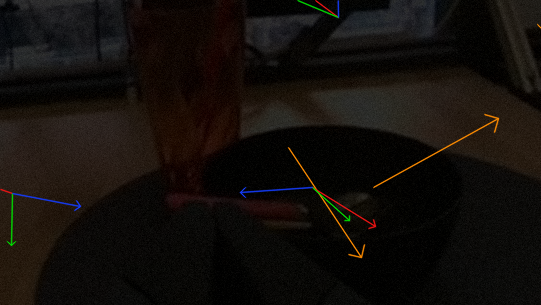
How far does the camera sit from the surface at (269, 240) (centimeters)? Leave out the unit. 8.9
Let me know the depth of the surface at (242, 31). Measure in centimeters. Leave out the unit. 46.9
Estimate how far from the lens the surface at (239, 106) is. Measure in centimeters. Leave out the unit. 48.8
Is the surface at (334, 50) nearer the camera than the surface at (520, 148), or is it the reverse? surface at (520, 148)
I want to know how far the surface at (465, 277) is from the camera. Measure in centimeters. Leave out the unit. 41.3
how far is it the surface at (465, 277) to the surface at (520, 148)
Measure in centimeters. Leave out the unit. 22.8
